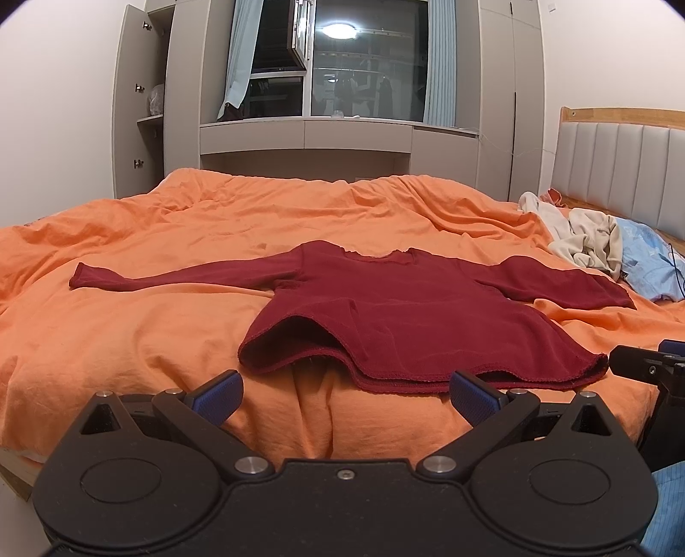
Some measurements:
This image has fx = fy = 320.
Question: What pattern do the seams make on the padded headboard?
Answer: The seams divide the headboard into vertical panels.

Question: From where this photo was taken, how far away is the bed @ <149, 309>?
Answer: 27.5 cm

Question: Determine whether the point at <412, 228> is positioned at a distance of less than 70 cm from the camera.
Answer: no

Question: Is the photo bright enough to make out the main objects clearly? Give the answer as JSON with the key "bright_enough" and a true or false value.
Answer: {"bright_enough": true}

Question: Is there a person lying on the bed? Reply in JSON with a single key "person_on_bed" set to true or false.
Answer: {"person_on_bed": false}

